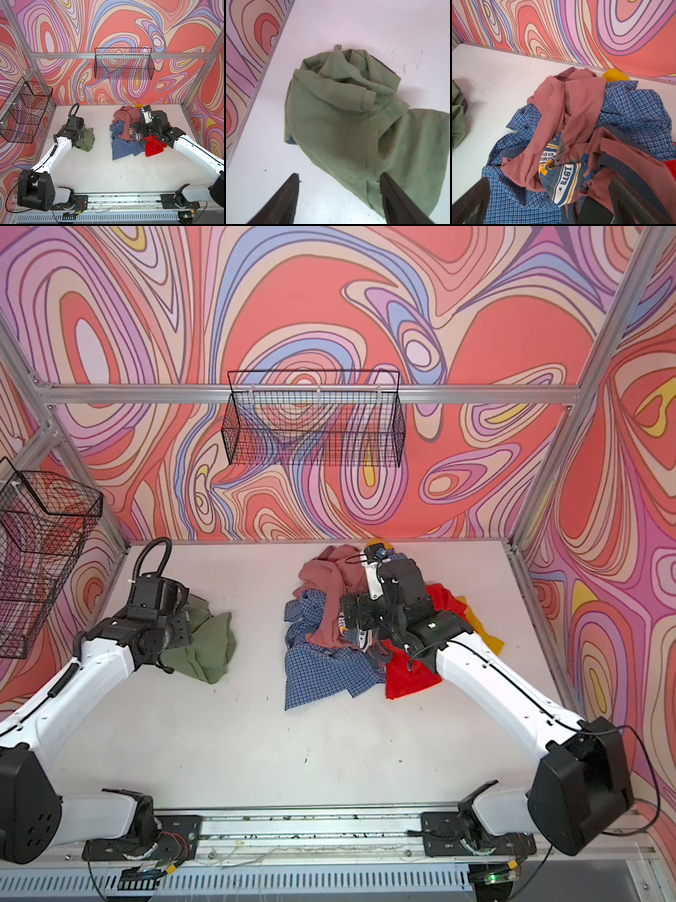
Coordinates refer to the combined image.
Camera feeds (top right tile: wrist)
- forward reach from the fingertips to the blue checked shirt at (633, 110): 5.5 inches
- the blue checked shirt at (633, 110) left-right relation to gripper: right
